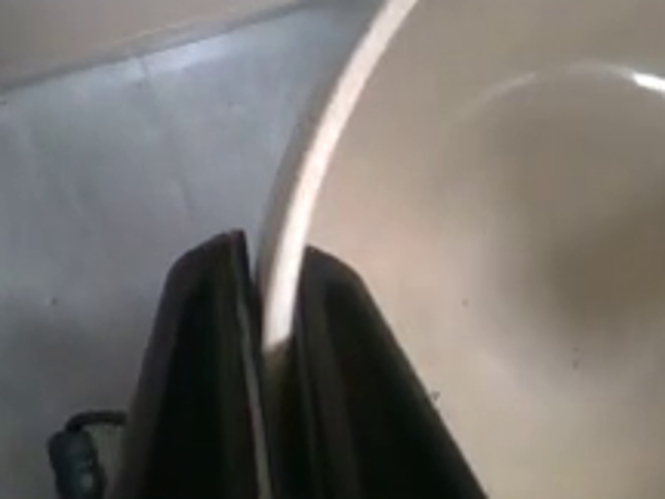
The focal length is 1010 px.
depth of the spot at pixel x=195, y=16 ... 23 in
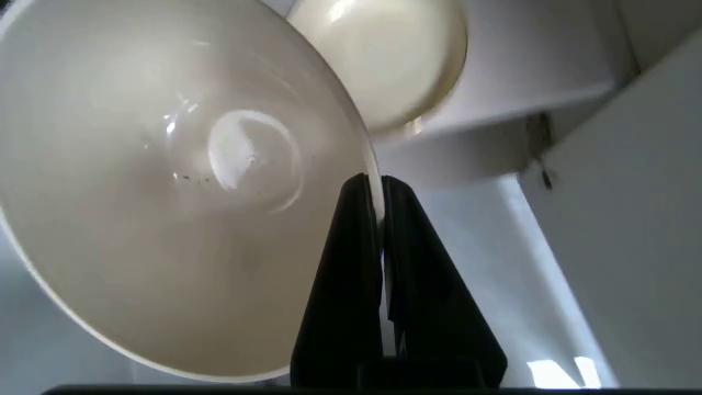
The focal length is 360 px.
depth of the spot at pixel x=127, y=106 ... 7 in
